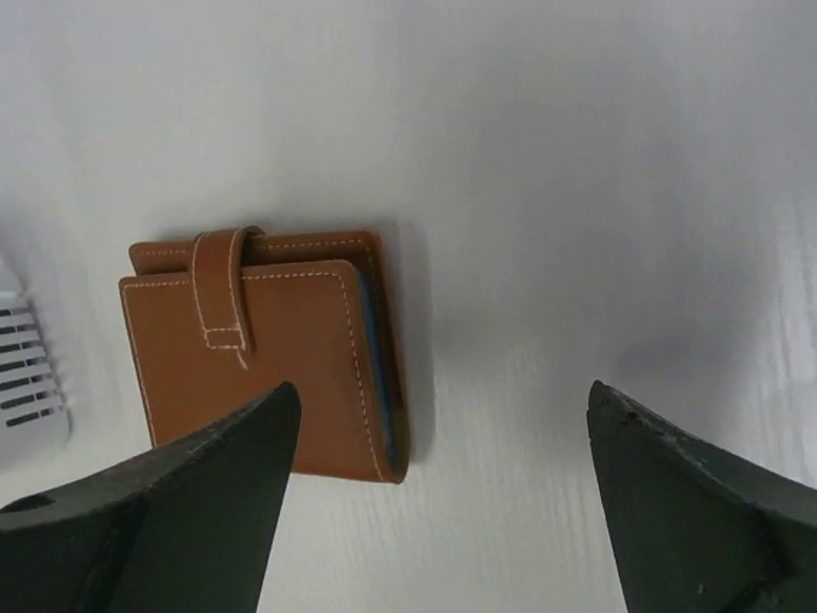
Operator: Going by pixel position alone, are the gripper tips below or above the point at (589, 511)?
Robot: above
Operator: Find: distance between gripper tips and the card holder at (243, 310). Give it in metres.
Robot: 0.074
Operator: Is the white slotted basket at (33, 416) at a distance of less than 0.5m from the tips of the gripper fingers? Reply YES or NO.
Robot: YES
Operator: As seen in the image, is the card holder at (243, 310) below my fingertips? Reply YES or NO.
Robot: NO
